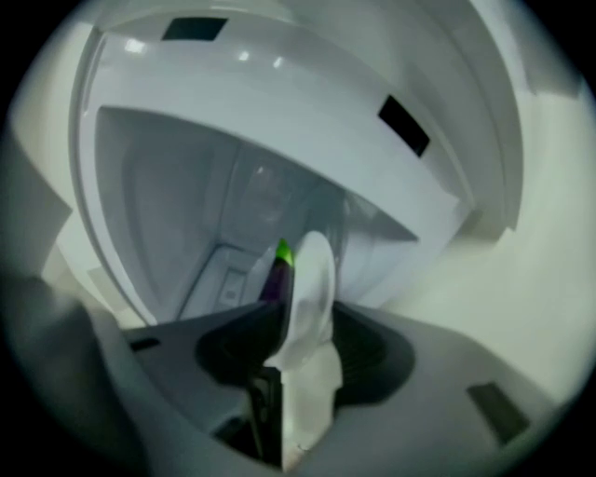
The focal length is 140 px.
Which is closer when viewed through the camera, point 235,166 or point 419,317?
point 419,317

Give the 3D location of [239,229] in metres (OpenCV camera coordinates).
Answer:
(-0.153, -0.014, 0.340)

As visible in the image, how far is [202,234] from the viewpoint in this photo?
0.253 metres

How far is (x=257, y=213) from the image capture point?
12.74 inches

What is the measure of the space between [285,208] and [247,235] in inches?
4.90

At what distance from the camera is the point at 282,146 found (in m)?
0.041

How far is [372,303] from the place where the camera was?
9.7 cm

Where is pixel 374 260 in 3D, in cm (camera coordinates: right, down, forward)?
(5.3, 1.8, 9.1)

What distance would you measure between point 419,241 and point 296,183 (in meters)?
0.263

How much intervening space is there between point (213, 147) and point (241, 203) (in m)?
0.141

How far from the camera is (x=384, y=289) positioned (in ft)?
0.290

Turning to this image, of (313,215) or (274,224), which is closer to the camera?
(313,215)

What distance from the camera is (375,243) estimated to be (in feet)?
0.308

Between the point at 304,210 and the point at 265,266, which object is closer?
the point at 304,210

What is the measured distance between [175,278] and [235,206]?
193 mm

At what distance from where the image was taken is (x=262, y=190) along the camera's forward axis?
294 mm

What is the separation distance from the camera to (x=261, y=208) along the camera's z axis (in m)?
0.318
